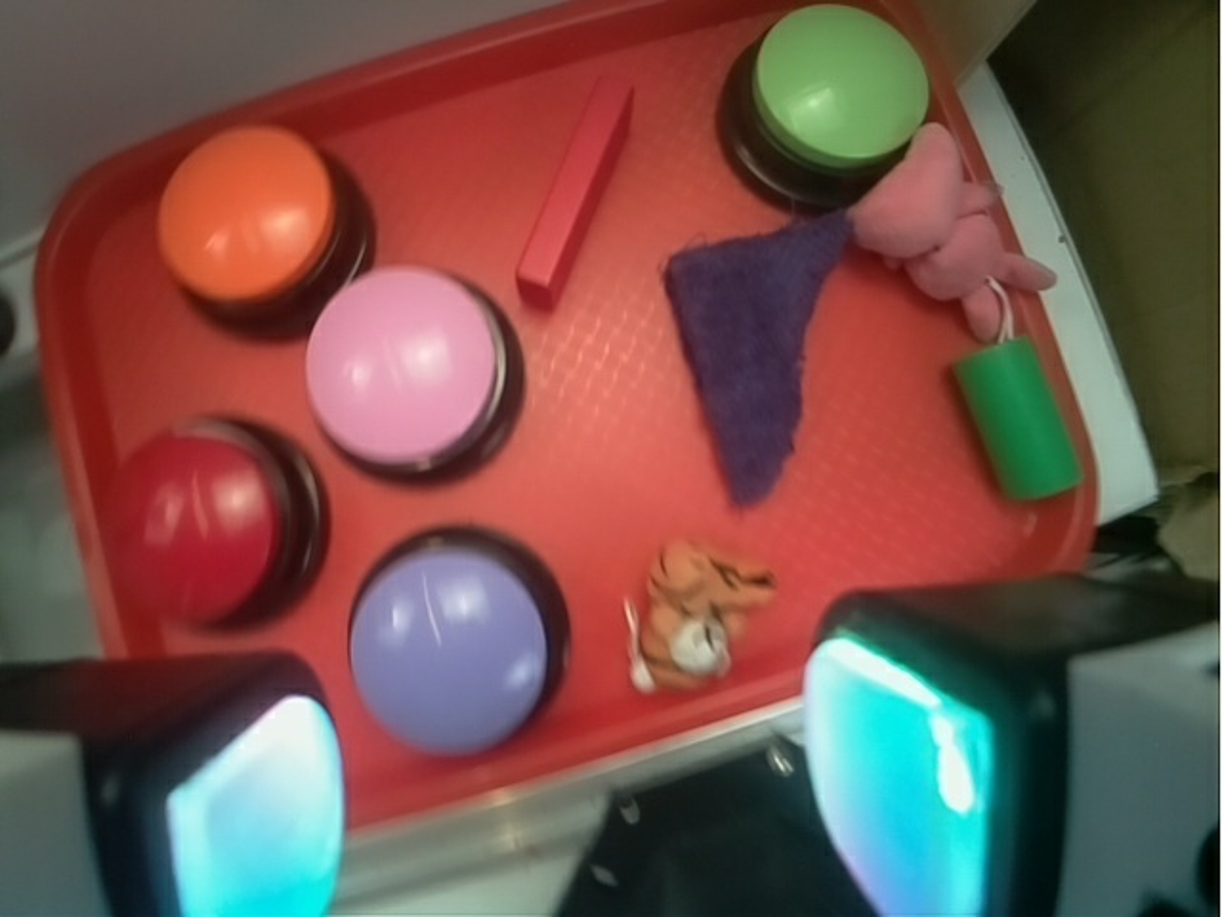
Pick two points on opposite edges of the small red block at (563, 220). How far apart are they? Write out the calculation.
Actual size ~ 9.4 cm
Edges: (529, 302), (621, 84)
Size in the image = sqrt((621 - 529)**2 + (302 - 84)**2) = 237 px
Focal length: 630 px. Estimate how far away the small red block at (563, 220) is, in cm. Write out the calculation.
Depth = focal length * actual size / size in the image = 630 * 9.4 / 237 = 25.0 cm
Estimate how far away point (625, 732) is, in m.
0.242
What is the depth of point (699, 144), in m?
0.271
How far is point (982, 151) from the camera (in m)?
0.257
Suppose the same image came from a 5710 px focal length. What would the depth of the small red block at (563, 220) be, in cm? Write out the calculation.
Depth = focal length * actual size / size in the image = 5710 * 9.4 / 237 = 226.5 cm
